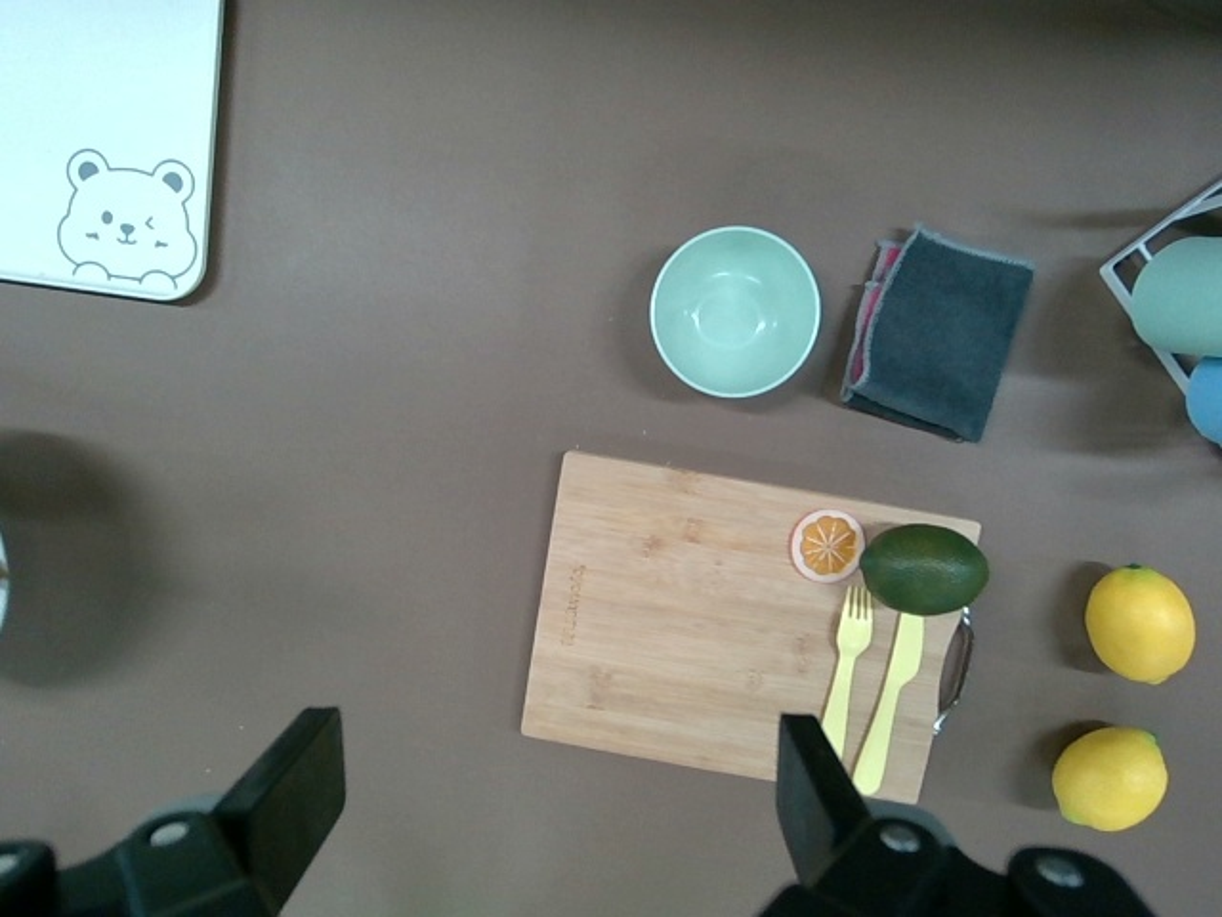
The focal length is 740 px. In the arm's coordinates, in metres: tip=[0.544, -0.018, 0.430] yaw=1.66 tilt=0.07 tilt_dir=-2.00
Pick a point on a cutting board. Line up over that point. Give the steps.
Cutting board: at (680, 631)
Going straight down, the gripper lands at: (630, 494)
Error right in the picture ≈ 0.038 m
Error up in the picture ≈ -0.110 m
Picture right, in the arm's axes = (cos(yaw), sin(yaw)) = (cos(1.66), sin(1.66)) = (-0.089, 0.996)
Picture up, in the arm's axes = (-sin(yaw), cos(yaw)) = (-0.996, -0.089)
Move = error right × picture right + error up × picture up = 0.038 × (-0.089, 0.996) + (-0.110) × (-0.996, -0.089) = (0.106, 0.048) m
Target = tip + move = (0.544, -0.018) + (0.106, 0.048) = (0.650, 0.030) m
Length of the move = √(0.106² + 0.048²) = 0.116 m
Already lined up (within 0.02 m)? 0.116 ≥ 0.02, so no
